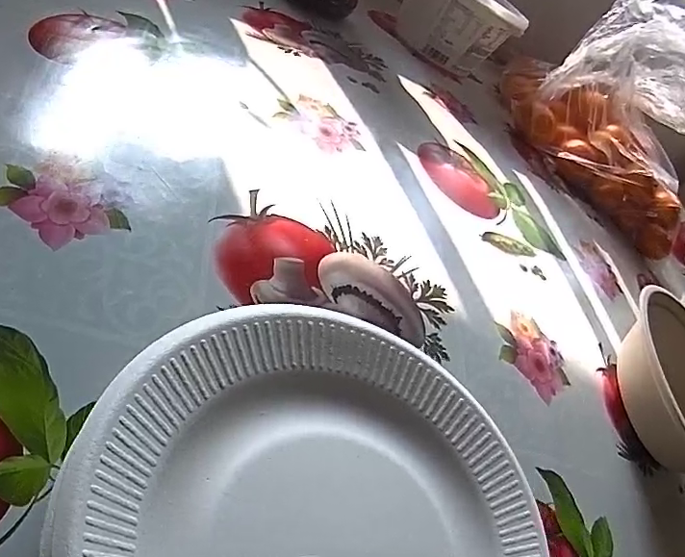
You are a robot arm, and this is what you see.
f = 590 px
far object the spot at pixel (490, 543) vs the spot at pixel (650, 196): The spot at pixel (650, 196).
far object the spot at pixel (426, 24) vs the spot at pixel (654, 456): The spot at pixel (426, 24).
far object the spot at pixel (217, 185) vs the spot at pixel (62, 12): The spot at pixel (62, 12).
estimated depth of the spot at pixel (621, 491): 11.7 inches.
distance from the spot at pixel (654, 456) to the spot at pixel (217, 185): 11.4 inches.
